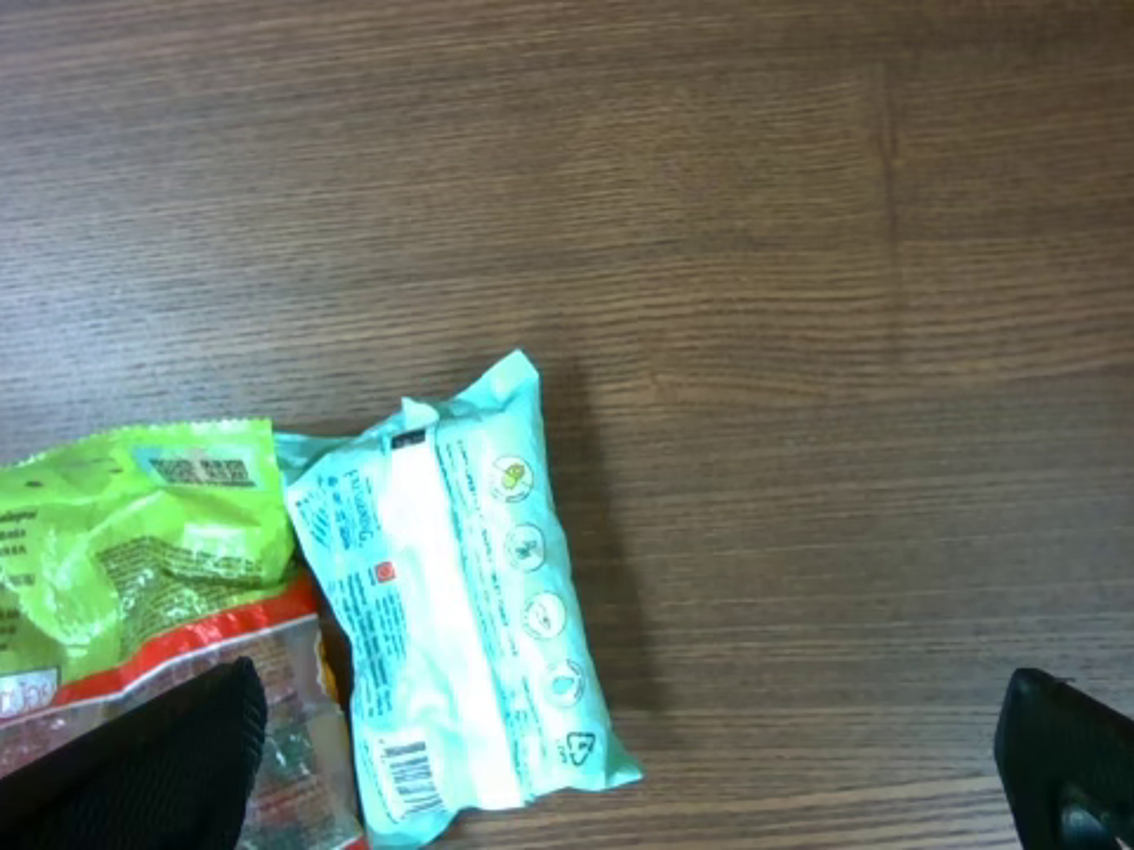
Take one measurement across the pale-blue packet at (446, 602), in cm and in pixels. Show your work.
Actual size: about 6.5 cm
Opposite edges: (343, 629), (570, 571)
Size in the image = sqrt((570 - 343)^2 + (629 - 571)^2) = 234 px
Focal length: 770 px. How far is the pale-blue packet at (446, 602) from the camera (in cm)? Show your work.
Distance from the camera = focal length * actual size / size in the image = 770 * 6.5 / 234 = 21.4 cm
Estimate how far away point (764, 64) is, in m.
0.234
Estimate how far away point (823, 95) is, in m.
0.234
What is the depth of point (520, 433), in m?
0.209
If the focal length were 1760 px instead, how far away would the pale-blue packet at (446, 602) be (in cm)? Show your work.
Distance from the camera = focal length * actual size / size in the image = 1760 * 6.5 / 234 = 48.9 cm
